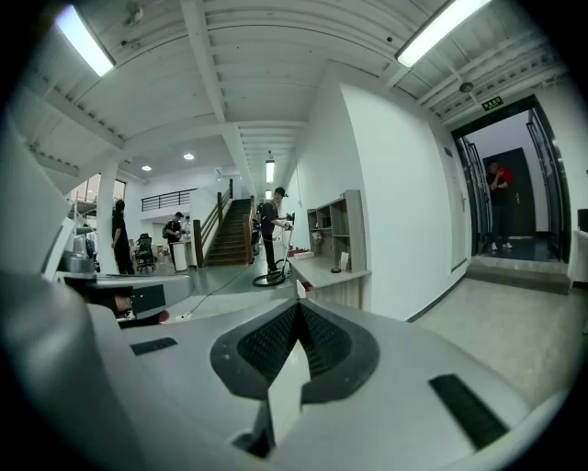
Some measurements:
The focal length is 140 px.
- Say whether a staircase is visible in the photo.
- Yes, it is.
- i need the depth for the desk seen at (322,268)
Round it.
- 1.2 m.
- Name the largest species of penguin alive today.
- The emperor penguin
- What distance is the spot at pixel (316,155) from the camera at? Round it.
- 1.7 m.
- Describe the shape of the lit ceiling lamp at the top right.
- A long, straight bar
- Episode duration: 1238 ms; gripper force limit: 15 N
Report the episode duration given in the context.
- 1238 ms
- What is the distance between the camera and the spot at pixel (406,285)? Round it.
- 1.0 m.
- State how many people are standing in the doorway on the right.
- There is one person in the doorway.
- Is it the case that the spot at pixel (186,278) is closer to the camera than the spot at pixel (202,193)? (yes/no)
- Yes.
